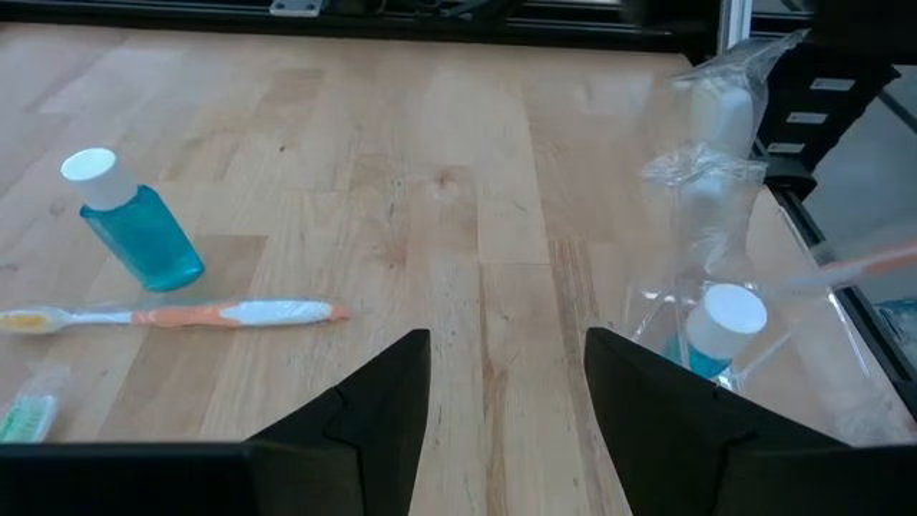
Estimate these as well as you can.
<question>Please say whether the orange-white brush at [188, 314] lies to the right of the robot's hand.</question>
<answer>no</answer>
<question>Exercise: find the lateral displacement from the fingertips to the loose tube at [129, 227]. (in m)</question>
<answer>0.181 to the left</answer>
